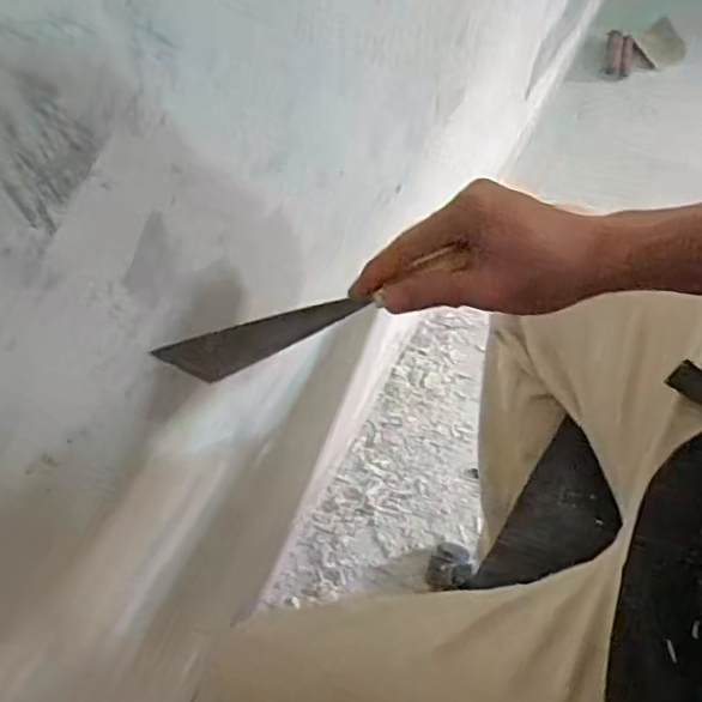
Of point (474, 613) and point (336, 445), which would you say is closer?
point (474, 613)

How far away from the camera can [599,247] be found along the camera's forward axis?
14.83 inches

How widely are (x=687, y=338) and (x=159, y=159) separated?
412 mm

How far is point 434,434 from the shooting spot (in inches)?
42.24

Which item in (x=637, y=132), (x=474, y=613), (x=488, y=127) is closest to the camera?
(x=474, y=613)

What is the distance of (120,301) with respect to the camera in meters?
0.327

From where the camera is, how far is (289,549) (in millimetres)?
1003

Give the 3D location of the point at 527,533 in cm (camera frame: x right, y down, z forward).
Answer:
(15.3, 15.8, 58.5)

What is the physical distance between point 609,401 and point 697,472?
0.612ft

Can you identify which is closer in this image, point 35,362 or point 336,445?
point 35,362

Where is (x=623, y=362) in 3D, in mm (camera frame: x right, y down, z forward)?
(227, 9, 565)

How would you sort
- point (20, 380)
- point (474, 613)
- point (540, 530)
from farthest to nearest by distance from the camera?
point (540, 530)
point (474, 613)
point (20, 380)

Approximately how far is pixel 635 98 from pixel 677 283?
1.074 m

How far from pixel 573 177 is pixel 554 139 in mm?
81

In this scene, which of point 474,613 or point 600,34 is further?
point 600,34

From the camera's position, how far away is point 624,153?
126.2 cm

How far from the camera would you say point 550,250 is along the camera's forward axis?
374 mm

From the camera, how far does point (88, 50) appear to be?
24.0 centimetres

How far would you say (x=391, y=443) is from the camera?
1.067 meters

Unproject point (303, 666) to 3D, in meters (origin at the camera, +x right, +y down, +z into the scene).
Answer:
(-0.034, 0.226, 0.484)

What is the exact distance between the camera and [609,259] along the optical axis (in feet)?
1.233

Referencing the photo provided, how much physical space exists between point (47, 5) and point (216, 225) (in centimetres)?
16.3

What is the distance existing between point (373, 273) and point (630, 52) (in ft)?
3.903
